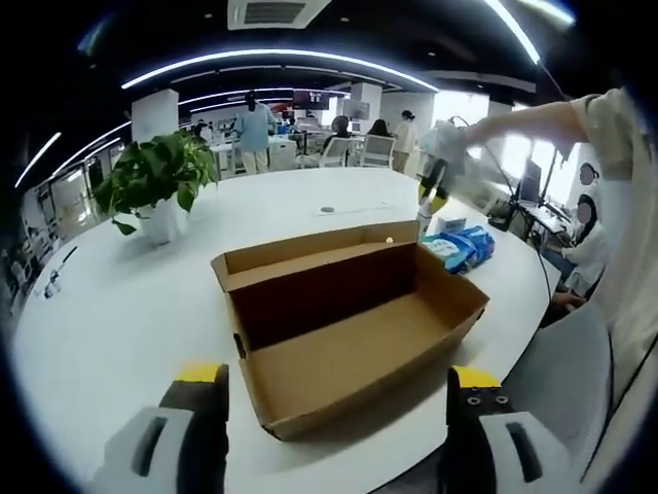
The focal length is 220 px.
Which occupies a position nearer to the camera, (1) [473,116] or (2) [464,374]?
(2) [464,374]

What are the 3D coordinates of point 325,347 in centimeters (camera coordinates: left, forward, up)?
(1.8, 27.1, -10.4)

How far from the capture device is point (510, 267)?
18.64 inches

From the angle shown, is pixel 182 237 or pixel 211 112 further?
pixel 211 112

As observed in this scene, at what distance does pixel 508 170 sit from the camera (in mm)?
2902

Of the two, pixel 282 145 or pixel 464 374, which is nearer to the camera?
pixel 464 374

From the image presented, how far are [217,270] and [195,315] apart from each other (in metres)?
0.13

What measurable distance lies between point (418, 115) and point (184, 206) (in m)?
5.63

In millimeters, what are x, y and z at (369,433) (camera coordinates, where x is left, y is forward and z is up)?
(-33, 183, -180)

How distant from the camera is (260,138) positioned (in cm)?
219.3

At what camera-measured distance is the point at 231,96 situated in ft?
12.50

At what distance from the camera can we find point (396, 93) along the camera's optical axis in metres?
4.24

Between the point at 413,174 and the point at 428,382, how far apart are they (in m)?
4.16

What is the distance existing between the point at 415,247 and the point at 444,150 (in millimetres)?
185

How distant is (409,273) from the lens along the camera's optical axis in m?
0.35

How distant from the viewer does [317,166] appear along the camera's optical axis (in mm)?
2432

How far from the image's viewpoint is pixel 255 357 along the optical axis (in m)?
0.25

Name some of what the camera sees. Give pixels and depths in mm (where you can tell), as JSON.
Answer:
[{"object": "shoe box", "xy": [350, 325], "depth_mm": 302}, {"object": "white bench", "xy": [112, 319]}]
